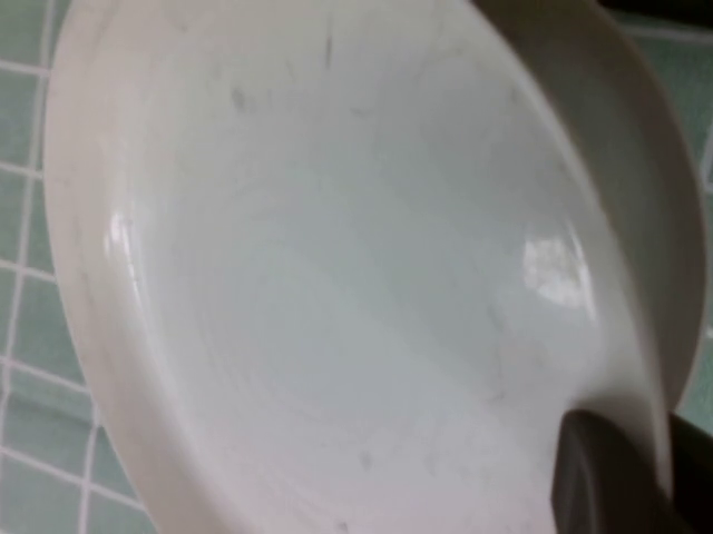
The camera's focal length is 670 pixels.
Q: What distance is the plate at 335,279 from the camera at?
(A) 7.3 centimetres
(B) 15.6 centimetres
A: (B) 15.6 centimetres
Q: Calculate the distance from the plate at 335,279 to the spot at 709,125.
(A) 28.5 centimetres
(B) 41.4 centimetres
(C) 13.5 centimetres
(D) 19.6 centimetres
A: (C) 13.5 centimetres
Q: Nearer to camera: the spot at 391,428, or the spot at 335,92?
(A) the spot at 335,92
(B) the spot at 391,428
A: (A) the spot at 335,92
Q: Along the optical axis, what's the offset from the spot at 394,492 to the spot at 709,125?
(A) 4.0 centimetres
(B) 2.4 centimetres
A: (A) 4.0 centimetres
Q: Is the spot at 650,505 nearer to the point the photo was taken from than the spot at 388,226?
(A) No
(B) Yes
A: (B) Yes
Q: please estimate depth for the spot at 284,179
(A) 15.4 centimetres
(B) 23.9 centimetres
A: (A) 15.4 centimetres
